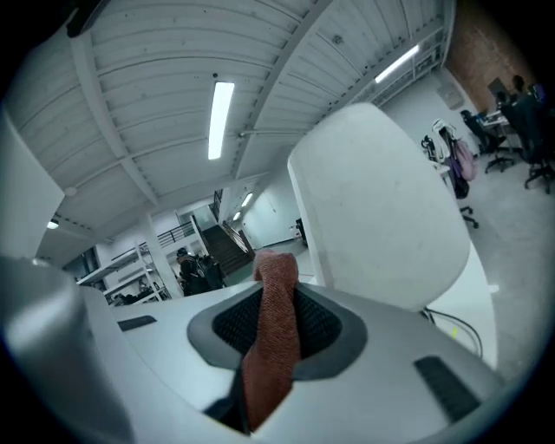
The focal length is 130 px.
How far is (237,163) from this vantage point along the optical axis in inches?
113.47

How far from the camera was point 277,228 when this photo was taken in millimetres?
4880

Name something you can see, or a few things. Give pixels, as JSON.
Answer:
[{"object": "thin dark cable", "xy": [453, 317]}]

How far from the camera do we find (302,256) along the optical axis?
3.364 m

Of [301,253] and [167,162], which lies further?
[301,253]

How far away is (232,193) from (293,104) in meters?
3.218

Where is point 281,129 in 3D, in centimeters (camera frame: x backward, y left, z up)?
(-260.6, -6.6, 197.9)

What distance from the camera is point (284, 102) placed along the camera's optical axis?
6.242 ft

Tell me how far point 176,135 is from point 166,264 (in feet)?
7.845

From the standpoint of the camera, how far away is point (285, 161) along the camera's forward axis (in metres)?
3.393

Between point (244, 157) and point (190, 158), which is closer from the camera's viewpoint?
point (190, 158)

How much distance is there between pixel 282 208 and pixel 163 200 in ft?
10.855

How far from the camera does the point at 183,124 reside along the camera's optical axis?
53.72 inches

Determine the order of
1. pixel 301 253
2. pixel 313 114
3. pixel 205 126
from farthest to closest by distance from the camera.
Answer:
pixel 301 253 → pixel 313 114 → pixel 205 126

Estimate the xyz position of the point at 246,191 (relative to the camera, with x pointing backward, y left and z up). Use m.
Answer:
(-4.770, 1.187, 1.007)

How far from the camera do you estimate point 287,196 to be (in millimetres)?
3842

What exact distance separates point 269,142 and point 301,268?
295.3 cm

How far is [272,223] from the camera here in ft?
16.463
